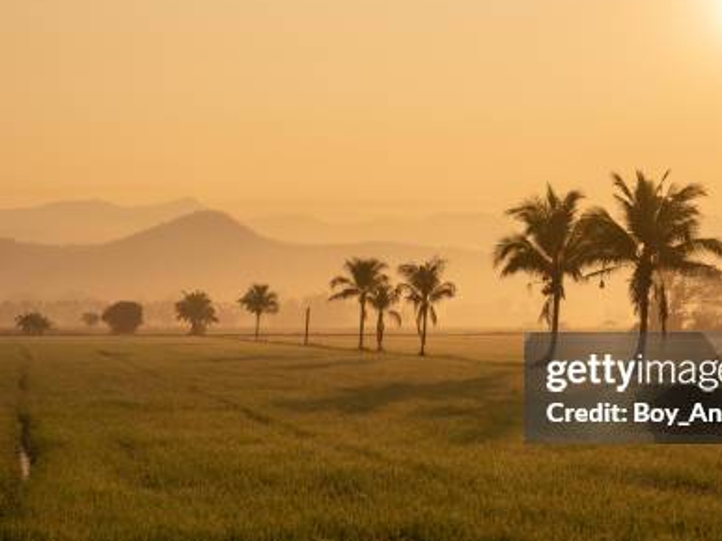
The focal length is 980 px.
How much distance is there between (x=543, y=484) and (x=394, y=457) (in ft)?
14.4

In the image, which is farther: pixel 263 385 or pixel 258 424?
pixel 263 385

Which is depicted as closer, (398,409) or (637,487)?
(637,487)

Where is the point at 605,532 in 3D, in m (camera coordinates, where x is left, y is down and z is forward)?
(-3.62, 3.88, 14.37)

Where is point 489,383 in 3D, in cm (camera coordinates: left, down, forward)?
(-617, 541, 4672)

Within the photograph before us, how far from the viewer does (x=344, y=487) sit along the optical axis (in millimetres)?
18402

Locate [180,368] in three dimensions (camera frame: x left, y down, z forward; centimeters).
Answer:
(1111, 604, 6133)

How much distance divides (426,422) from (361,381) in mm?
18924

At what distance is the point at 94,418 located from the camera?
3191cm

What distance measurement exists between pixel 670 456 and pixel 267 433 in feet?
35.4

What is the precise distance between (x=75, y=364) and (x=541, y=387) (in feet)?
120

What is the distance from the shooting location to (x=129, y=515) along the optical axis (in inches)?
628

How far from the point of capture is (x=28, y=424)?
3114 cm

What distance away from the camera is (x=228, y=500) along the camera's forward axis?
676 inches

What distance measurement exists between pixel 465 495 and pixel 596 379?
3292 cm

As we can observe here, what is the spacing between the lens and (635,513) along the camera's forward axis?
51.2 feet

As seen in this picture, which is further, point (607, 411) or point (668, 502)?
point (607, 411)

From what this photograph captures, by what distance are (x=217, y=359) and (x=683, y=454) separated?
55.3 metres

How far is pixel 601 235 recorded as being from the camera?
171ft

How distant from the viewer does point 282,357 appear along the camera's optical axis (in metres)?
78.0

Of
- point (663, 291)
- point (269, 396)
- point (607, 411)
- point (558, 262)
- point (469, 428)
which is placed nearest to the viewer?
point (469, 428)

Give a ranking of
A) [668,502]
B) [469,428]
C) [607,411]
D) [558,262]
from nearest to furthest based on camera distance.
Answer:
[668,502] < [469,428] < [607,411] < [558,262]

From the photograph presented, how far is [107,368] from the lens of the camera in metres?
62.1
